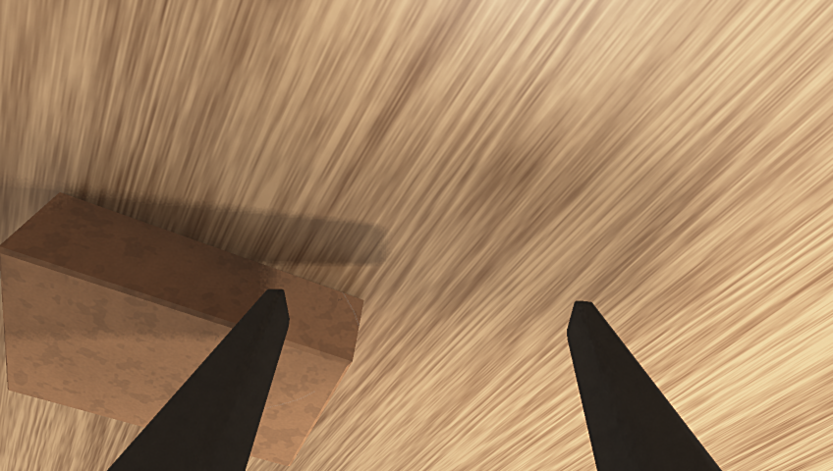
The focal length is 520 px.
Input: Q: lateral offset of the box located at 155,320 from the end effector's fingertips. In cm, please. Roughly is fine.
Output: Left by 6 cm
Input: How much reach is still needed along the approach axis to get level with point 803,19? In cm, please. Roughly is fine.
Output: 2 cm
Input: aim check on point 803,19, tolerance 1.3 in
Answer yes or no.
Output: No
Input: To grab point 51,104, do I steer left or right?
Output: Left
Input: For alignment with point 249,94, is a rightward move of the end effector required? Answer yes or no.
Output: No
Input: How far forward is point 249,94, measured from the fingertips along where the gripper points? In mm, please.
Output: 20 mm
